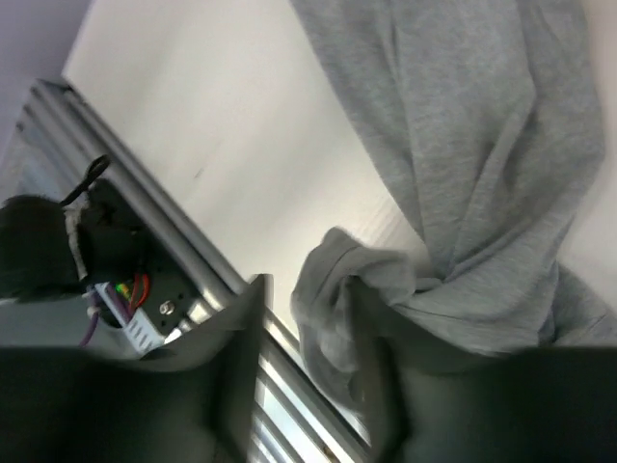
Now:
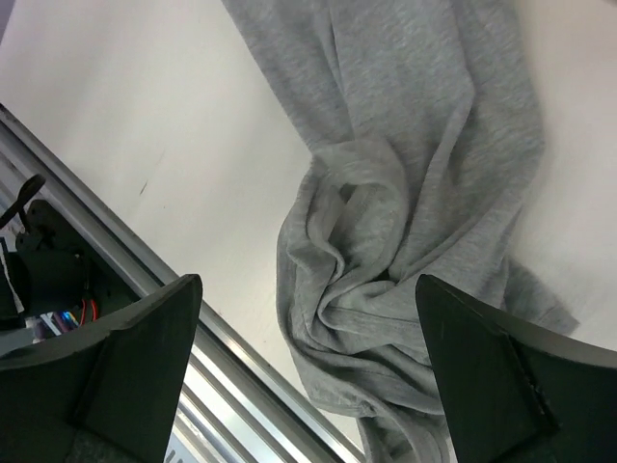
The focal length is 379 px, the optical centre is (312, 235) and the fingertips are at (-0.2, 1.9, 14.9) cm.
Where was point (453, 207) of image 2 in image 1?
[505, 208]
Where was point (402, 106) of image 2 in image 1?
[459, 105]
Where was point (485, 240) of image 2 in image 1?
[539, 243]
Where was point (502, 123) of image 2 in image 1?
[562, 127]
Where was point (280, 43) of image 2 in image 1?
[341, 40]
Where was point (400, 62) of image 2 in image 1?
[461, 62]
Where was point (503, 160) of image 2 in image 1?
[560, 164]
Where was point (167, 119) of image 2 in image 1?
[226, 107]
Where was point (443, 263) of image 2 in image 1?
[496, 263]
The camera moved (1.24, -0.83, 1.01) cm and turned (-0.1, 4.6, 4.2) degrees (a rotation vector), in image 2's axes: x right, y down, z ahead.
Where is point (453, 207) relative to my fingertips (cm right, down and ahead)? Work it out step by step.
Same point in image 1: (505, 208)
Lens distortion: small
Without the rotation = (505, 208) rotated by (0.1, -4.6, -4.2) degrees = (466, 196)
Parallax in x = 466 - 453 = 13 px
Pixels from centre = 466 - 312 = 154 px
Depth = (focal length * move right - pixels from centre * move ahead) / parallax = (379 * 1.24 - 154 * 1.01) / 13 = (469.96 - 155.54) / 13 = 314.42 / 13 = 24.2 cm
Right of the camera = (x - centre x) * depth / focal length = (453 - 312) * 24.2 / 379 = 9.0 cm
Down from the camera = (y - centre y) * depth / focal length = (207 - 235) * 24.2 / 379 = -1.8 cm
From the fingertips = (right, down, depth) - fingertips = (9.0, -1.8, 24.2) - (-0.2, 1.9, 14.9) = (9.2, -3.7, 9.3) cm
If I closed now, would that point be between the fingertips? no
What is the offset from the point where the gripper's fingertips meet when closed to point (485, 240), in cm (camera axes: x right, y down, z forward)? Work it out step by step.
Same point in image 1: (539, 243)
Lens distortion: small
Without the rotation = (539, 243) rotated by (0.1, -4.6, -4.2) degrees = (499, 227)
Parallax in x = 499 - 485 = 14 px
Pixels from centre = 499 - 312 = 187 px
Depth = (focal length * move right - pixels from centre * move ahead) / parallax = (379 * 1.24 - 187 * 1.01) / 14 = (469.96 - 188.87) / 14 = 281.09 / 14 = 20.1 cm
Right of the camera = (x - centre x) * depth / focal length = (485 - 312) * 20.1 / 379 = 9.2 cm
Down from the camera = (y - centre y) * depth / focal length = (240 - 235) * 20.1 / 379 = 0.3 cm
From the fingertips = (right, down, depth) - fingertips = (9.2, 0.3, 20.1) - (-0.2, 1.9, 14.9) = (9.4, -1.6, 5.2) cm
If I closed now, would that point be between the fingertips? no
